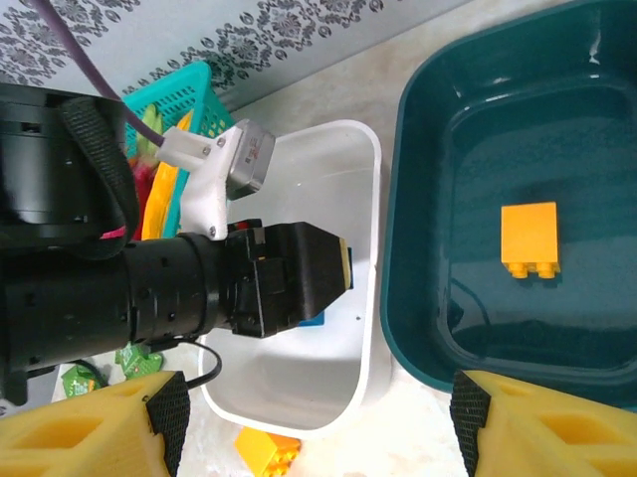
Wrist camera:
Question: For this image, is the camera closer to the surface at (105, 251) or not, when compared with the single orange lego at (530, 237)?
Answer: yes

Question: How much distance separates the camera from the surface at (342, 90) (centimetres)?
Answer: 42.9 centimetres

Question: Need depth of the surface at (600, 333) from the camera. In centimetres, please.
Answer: 23.5 centimetres

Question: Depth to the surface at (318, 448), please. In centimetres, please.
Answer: 31.9 centimetres

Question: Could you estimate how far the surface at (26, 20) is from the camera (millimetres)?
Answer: 414 millimetres

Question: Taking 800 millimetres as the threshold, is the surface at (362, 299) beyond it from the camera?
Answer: no

